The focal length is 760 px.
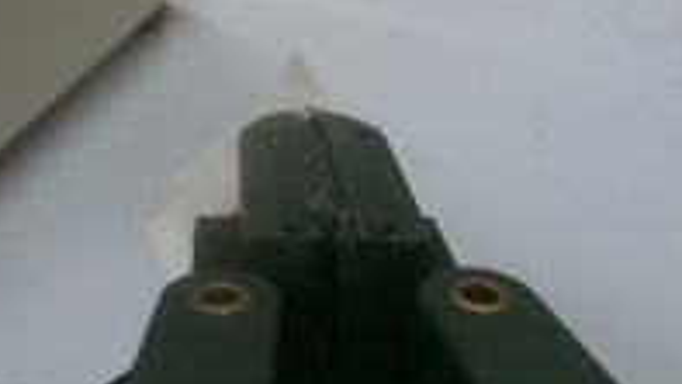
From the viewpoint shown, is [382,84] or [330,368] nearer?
[330,368]

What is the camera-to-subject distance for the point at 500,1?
315 millimetres

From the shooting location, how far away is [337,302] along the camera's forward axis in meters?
0.080

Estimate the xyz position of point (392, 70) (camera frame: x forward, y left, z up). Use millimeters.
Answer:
(285, -19, 46)

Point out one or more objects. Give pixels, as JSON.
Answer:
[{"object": "single sachet", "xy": [230, 174]}]

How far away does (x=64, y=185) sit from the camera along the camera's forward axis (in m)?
0.241

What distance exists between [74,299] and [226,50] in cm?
11.8

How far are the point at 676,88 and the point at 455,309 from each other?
0.808 feet

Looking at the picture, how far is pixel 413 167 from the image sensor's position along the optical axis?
256 mm

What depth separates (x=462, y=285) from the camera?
7.6 centimetres

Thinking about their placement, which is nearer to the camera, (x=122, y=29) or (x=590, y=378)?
(x=590, y=378)

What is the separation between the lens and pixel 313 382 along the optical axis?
8.3 centimetres

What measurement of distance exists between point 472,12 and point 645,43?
0.065m

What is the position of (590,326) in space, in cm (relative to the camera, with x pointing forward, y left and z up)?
(22.3, -6.7, -3.6)

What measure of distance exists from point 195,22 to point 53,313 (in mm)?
138

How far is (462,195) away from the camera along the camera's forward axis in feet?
0.817

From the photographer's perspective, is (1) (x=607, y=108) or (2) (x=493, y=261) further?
(1) (x=607, y=108)

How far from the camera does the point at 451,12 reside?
309 mm
